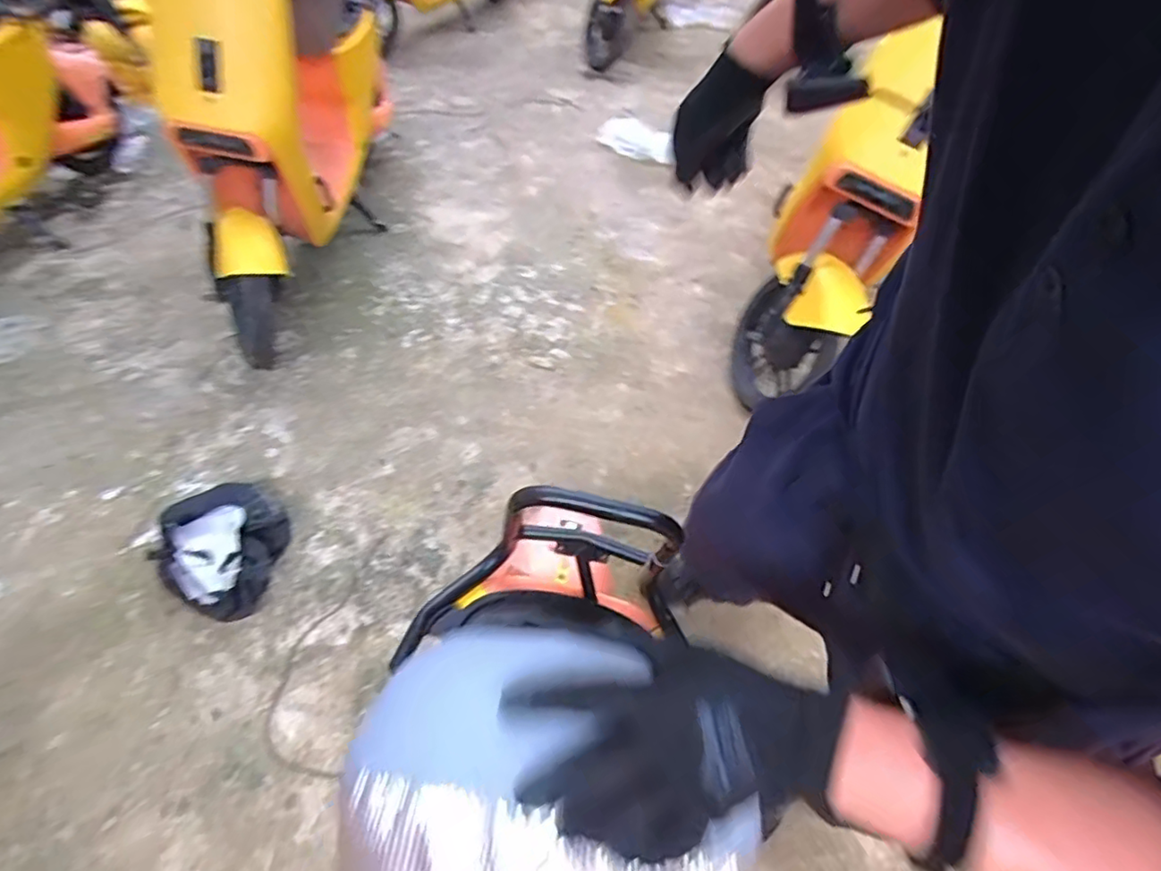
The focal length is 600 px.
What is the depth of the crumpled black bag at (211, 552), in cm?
138.4
